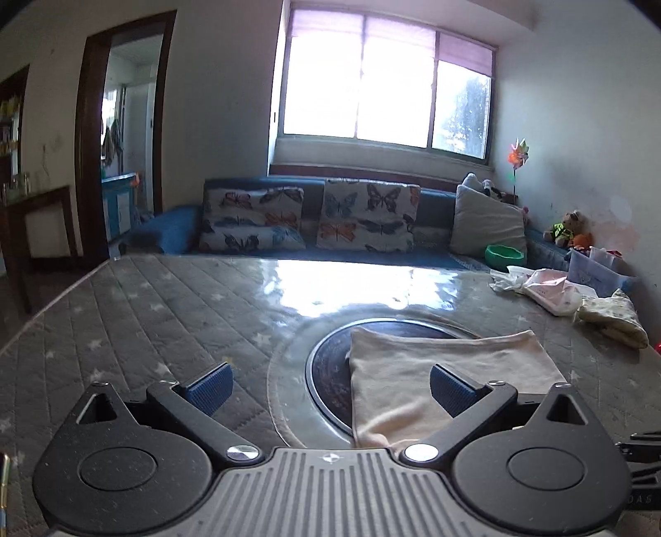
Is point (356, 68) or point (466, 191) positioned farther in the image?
point (356, 68)

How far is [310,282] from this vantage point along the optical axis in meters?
0.542

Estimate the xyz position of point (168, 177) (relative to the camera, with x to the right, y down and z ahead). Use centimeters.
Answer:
(-113.4, -78.2, 180.2)

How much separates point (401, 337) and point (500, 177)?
277.1 cm

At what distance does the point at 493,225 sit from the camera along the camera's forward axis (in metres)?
1.833

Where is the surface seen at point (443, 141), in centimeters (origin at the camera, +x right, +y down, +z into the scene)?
(105.6, -142.8, 256.2)

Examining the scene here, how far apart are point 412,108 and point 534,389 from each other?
9.253 feet

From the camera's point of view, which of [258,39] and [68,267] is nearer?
[258,39]

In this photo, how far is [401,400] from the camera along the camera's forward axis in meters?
0.295

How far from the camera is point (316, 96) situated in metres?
2.319

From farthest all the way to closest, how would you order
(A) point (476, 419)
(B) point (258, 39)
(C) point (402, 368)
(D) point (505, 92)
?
(D) point (505, 92) → (B) point (258, 39) → (C) point (402, 368) → (A) point (476, 419)

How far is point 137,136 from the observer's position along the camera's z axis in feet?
9.541

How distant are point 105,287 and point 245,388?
381 millimetres

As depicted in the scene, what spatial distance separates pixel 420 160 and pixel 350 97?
84.8 cm

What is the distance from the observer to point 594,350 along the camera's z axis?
381mm

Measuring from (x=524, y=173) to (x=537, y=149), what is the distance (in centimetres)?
25.9

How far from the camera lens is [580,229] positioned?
1.552m

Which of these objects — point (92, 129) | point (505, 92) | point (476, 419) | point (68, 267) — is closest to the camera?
point (476, 419)

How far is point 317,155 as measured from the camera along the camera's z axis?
237.2cm

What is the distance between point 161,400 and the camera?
2.99 inches

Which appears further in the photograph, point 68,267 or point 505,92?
point 505,92

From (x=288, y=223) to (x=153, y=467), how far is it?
179.7cm

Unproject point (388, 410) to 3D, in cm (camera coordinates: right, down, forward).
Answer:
(5.4, 11.7, 28.2)
